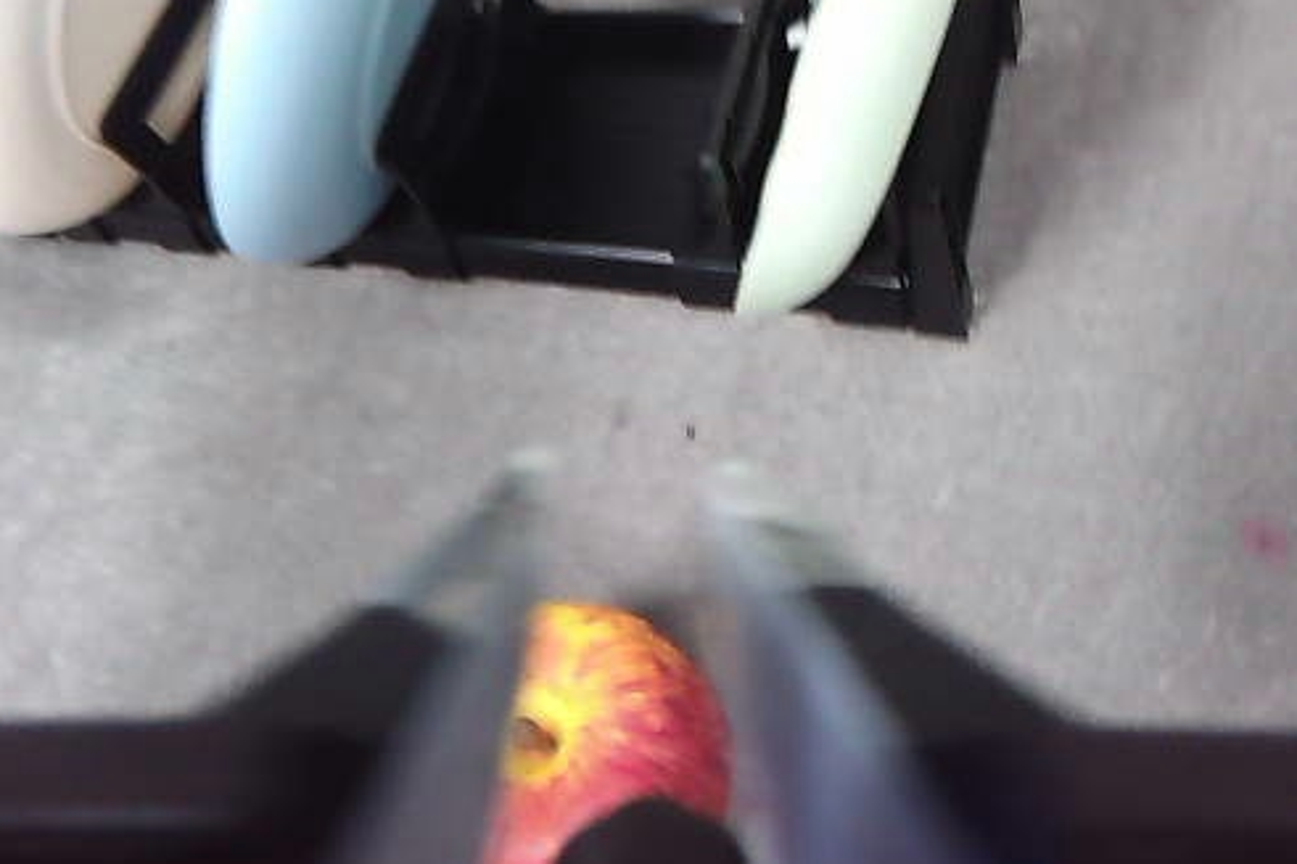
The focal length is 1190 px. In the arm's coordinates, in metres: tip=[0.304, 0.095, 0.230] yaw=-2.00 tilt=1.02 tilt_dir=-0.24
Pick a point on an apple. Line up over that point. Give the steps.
Apple: pixel (619, 722)
Where the gripper would land: (860, 845)
Offset right in the picture ≈ -0.045 m
Offset up in the picture ≈ 0.017 m
Picture right, in the arm's axes = (cos(yaw), sin(yaw)) = (cos(-2.00), sin(-2.00)) = (-0.416, -0.909)
Picture up, in the arm's axes = (-sin(yaw), cos(yaw)) = (0.909, -0.416)
Move = offset right * picture right + offset up * picture up = -0.045 * (-0.416, -0.909) + 0.017 * (0.909, -0.416) = (0.034, 0.034) m
Goal = tip + move = (0.304, 0.095) + (0.034, 0.034) = (0.338, 0.129) m
Distance to move = sqrt(0.034^2 + 0.034^2) = 0.048 m
Already lined up (within 0.02 m)? 0.048 >= 0.02, so no
